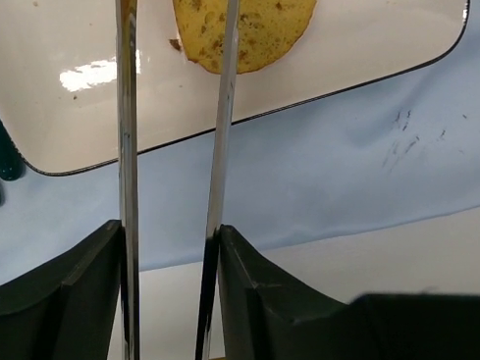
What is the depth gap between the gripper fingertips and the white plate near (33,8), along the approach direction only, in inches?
Roughly 4.5 in

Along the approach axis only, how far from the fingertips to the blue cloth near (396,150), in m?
Roughly 0.090 m

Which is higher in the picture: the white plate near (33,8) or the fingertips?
The white plate near (33,8)

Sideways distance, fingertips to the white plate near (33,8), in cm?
Left 7.2 cm

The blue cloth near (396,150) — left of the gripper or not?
No

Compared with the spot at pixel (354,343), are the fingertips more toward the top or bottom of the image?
Top

